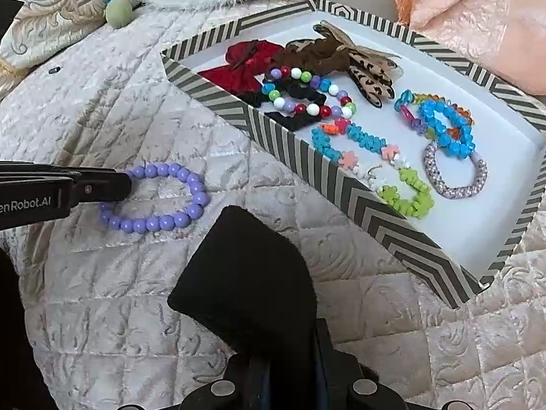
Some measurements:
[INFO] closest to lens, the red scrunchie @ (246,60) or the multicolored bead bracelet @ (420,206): the multicolored bead bracelet
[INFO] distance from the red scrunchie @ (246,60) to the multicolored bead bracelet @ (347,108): 10.9 cm
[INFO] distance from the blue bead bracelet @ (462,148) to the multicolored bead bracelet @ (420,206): 7.1 cm
